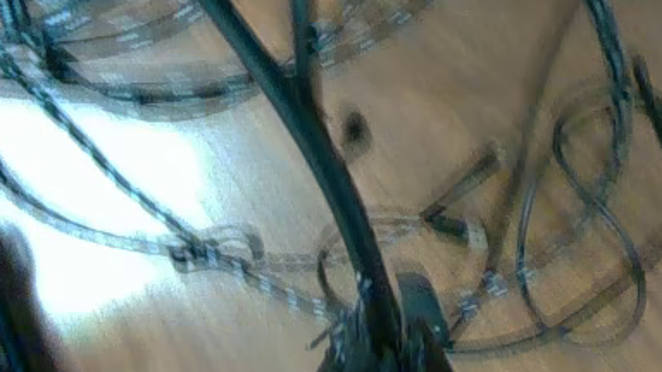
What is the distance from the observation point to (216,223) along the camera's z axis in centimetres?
37.9

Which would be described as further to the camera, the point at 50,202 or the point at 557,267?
the point at 50,202

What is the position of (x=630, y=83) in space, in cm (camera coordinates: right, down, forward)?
(16.9, -5.7, 29.5)

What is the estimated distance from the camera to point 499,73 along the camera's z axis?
32.6 centimetres

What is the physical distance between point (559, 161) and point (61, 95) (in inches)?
14.96

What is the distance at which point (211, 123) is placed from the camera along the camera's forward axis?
40.0 cm

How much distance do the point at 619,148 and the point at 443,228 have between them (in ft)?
0.350

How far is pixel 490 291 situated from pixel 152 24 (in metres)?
0.323

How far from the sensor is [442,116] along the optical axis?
33.4cm

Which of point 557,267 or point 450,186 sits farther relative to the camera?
point 450,186

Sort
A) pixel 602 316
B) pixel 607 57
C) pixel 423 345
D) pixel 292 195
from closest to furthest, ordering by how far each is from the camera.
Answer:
pixel 423 345
pixel 602 316
pixel 607 57
pixel 292 195

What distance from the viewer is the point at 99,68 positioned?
1.487 feet

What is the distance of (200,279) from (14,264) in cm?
15.9

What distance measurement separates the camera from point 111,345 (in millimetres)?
388

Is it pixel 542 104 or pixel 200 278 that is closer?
pixel 542 104

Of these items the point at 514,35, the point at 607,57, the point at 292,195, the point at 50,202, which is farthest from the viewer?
the point at 50,202

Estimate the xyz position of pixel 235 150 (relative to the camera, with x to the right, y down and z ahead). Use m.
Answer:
(-0.063, -0.025, 0.386)

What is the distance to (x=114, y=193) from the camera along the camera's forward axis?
1.366ft

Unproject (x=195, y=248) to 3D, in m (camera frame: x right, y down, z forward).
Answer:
(-0.086, 0.040, 0.380)

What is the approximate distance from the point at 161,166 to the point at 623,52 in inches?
12.24

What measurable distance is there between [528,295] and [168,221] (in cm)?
23.8

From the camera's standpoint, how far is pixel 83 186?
42.9 cm

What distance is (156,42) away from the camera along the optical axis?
43.7 centimetres
